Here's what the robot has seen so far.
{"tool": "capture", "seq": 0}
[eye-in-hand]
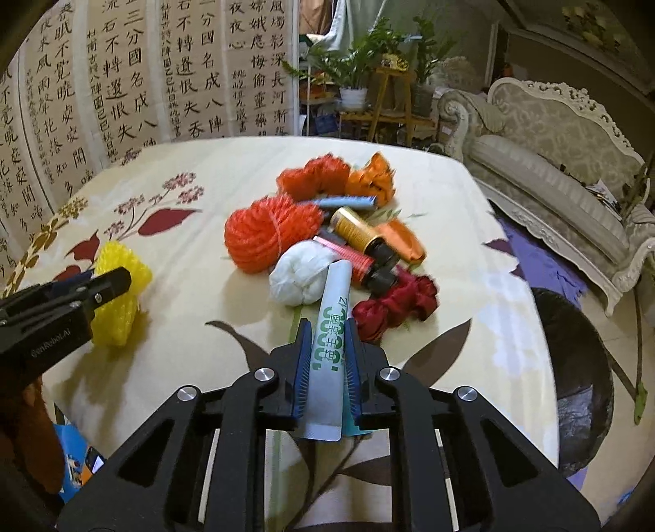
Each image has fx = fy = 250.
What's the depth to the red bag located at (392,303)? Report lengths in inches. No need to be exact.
approx. 6 inches
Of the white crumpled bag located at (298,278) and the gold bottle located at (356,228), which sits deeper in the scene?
the gold bottle
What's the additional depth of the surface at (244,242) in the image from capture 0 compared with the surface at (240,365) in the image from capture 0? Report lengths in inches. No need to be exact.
approx. 1 inch
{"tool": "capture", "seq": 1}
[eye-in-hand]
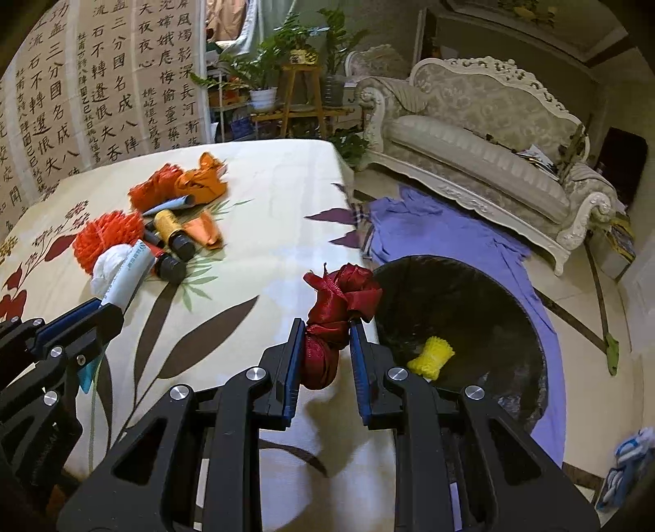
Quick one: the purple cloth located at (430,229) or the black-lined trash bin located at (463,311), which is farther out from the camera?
the purple cloth
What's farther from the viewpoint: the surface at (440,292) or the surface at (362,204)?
the surface at (362,204)
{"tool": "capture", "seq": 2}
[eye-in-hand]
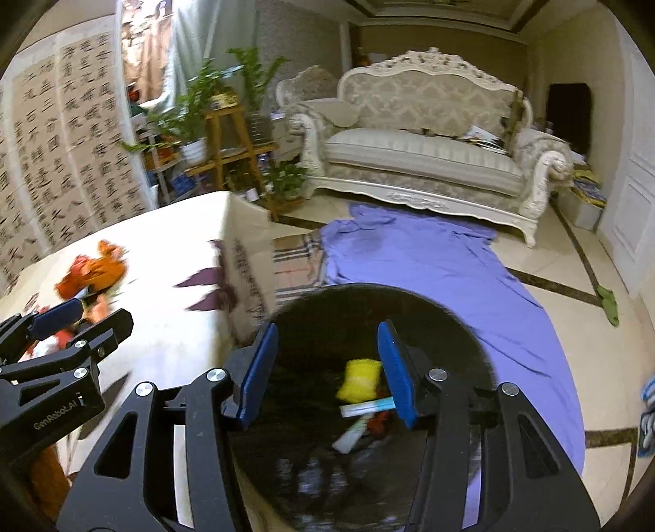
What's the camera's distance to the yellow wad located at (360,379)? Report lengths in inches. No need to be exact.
approx. 13 inches
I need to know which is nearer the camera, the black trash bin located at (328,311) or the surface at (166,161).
the black trash bin located at (328,311)
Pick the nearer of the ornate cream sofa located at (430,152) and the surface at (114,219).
the surface at (114,219)
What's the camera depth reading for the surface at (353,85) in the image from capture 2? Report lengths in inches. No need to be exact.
approx. 70 inches
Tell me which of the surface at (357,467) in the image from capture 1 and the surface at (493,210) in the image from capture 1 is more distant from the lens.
the surface at (493,210) in the image from capture 1
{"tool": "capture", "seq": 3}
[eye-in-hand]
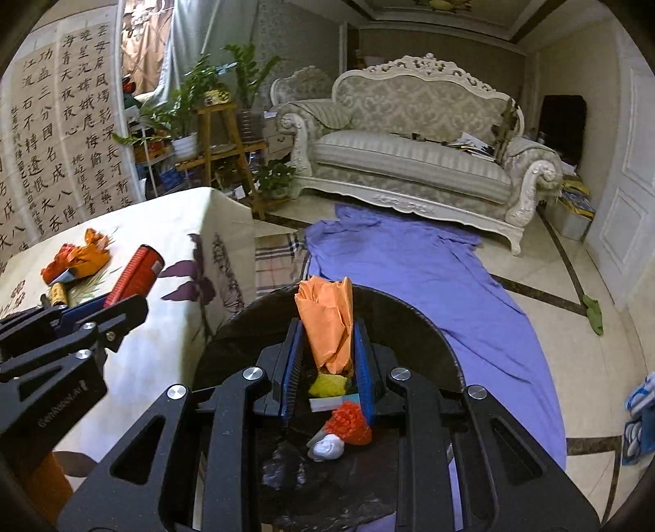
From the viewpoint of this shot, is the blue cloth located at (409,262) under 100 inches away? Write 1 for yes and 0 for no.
1
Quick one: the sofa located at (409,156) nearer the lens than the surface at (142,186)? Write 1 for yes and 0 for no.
0
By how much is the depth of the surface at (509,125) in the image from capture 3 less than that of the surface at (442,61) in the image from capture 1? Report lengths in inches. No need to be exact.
10 inches
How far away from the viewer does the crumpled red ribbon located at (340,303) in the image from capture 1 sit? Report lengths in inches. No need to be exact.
approx. 5 inches
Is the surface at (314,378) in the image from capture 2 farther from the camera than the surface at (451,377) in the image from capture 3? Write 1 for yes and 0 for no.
1
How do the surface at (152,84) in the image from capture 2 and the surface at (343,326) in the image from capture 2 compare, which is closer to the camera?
the surface at (343,326) in the image from capture 2
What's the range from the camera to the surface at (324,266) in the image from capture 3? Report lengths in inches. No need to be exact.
approx. 47 inches
